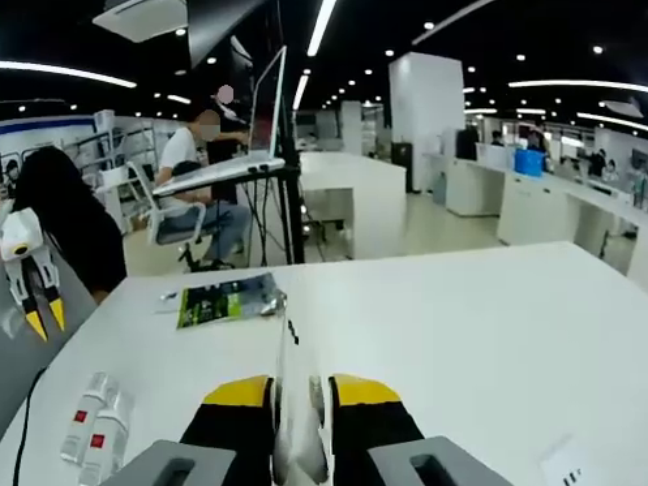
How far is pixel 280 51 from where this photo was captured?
1.493 ft

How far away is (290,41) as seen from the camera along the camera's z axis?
11.029 ft

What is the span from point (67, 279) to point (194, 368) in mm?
328

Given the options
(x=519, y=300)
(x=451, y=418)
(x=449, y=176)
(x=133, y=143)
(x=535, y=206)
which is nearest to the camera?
(x=451, y=418)

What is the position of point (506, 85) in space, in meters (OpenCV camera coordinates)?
(3.566, -3.049, 3.786)

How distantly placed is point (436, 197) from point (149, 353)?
13.566 feet

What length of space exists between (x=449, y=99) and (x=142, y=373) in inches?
185.95

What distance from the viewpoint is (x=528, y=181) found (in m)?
1.95

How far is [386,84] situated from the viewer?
459.0cm

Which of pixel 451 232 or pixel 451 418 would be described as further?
pixel 451 232

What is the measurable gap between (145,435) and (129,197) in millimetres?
4734

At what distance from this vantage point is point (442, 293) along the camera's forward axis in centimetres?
39.4

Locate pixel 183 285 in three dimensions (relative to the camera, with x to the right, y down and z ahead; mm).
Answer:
(-251, 76, 445)

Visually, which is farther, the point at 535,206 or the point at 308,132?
the point at 308,132

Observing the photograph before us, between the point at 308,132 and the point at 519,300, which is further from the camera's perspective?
the point at 308,132

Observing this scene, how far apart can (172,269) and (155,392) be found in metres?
2.18

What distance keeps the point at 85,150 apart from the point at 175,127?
206.9 centimetres

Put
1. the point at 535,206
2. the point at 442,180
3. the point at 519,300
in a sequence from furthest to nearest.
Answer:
the point at 442,180, the point at 535,206, the point at 519,300

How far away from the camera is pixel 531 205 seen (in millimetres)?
1967

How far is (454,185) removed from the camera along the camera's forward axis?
128.92 inches

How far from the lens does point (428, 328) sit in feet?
1.05

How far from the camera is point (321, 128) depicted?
4840mm

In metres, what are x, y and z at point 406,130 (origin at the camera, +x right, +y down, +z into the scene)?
(1.350, -1.817, 4.084)
